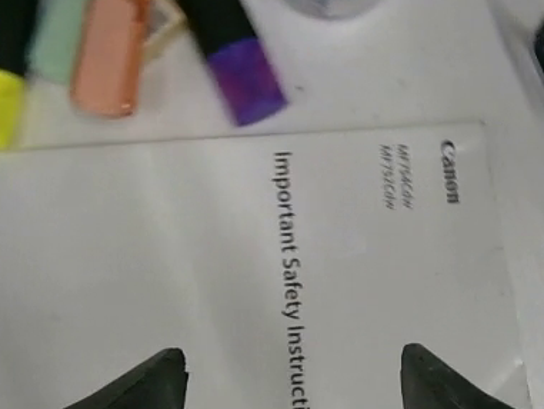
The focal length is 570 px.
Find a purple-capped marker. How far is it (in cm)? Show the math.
Location: (229, 42)
Edges: (195, 35), (245, 11)
Size in the image = √((245 - 195)² + (35 - 11)²) = 55 px
True size ≈ 2.5 cm
Depth = focal length × true size / size in the image = 570 × 2.5 / 55 = 25.9 cm
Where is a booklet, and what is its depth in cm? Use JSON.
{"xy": [289, 259], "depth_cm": 26.5}
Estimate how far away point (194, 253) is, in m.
0.26
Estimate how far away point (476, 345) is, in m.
0.27
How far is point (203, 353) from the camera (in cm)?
26.2
